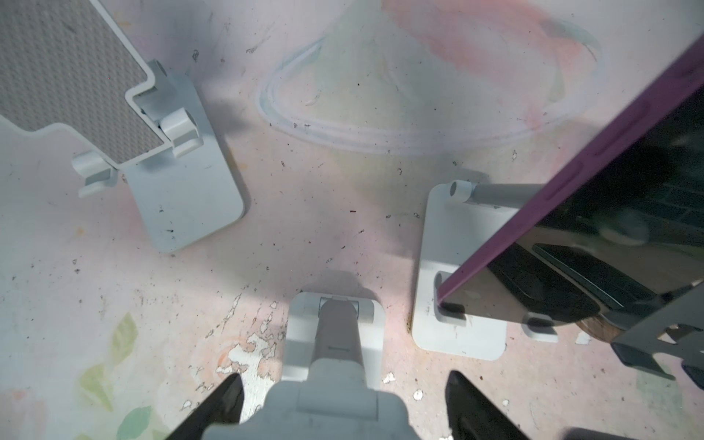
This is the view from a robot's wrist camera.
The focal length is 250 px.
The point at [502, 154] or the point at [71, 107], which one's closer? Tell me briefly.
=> Should be the point at [71, 107].
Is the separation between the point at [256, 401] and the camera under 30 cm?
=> yes
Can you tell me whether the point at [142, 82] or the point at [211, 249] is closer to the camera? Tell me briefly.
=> The point at [142, 82], by the look of it.
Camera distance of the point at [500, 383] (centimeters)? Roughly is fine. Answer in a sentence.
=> The point at [500, 383] sits about 18 cm away.
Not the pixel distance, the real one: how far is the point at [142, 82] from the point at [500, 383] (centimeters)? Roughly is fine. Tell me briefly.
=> About 27 cm, straight-line.
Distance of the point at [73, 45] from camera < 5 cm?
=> no
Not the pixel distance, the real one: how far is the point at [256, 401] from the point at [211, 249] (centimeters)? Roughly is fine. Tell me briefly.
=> Somewhere around 10 cm.
